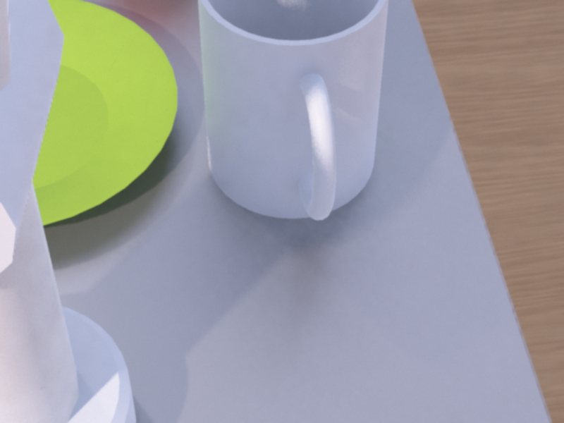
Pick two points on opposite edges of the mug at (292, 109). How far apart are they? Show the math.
Real size ≈ 8.1 cm
Opposite edges: (205, 109), (378, 109)
Size in the image = 378 - 205 = 173 px
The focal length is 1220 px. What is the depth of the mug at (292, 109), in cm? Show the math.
Depth = focal length × real size / size in the image = 1220 × 8.1 / 173 = 57.1 cm
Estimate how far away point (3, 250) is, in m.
0.35
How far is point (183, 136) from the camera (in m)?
0.63
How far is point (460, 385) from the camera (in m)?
0.53
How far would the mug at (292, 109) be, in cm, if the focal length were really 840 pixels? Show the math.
Depth = focal length × real size / size in the image = 840 × 8.1 / 173 = 39.3 cm
